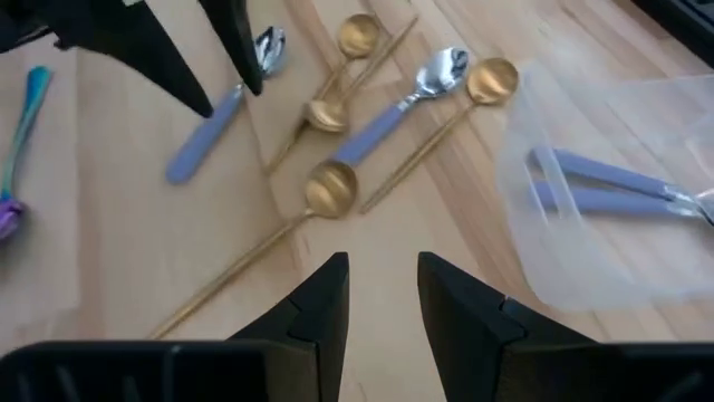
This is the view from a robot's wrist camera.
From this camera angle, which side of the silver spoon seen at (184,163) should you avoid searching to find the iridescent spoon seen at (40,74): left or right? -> Right.
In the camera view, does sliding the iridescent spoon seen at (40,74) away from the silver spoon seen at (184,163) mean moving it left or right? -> Left.
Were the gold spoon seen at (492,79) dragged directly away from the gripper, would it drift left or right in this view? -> Right.
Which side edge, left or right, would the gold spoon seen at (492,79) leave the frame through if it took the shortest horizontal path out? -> Right.
